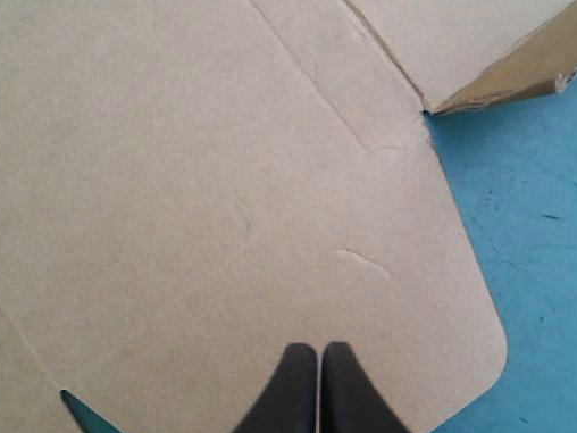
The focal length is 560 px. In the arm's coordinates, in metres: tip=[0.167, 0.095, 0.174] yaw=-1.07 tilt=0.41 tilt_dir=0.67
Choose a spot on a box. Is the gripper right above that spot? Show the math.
Box: pixel (175, 161)
Where the gripper would land: (328, 330)
Gap right in the image ~ -0.062 m
Gap up in the image ~ 0.064 m
Image right, in the arm's axes = (cos(yaw), sin(yaw)) = (cos(-1.07), sin(-1.07)) = (0.480, -0.877)
Image up, in the arm's axes = (-sin(yaw), cos(yaw)) = (0.877, 0.480)
Move = gap right * image right + gap up * image up = -0.062 * (0.480, -0.877) + 0.064 * (0.877, 0.480) = (0.026, 0.085) m
New position = tip + move = (0.167, 0.095) + (0.026, 0.085) = (0.193, 0.180) m
Distance to move = sqrt(0.026**2 + 0.085**2) = 0.089 m
Lined up (within 0.02 m)? 0.089 >= 0.02, so no
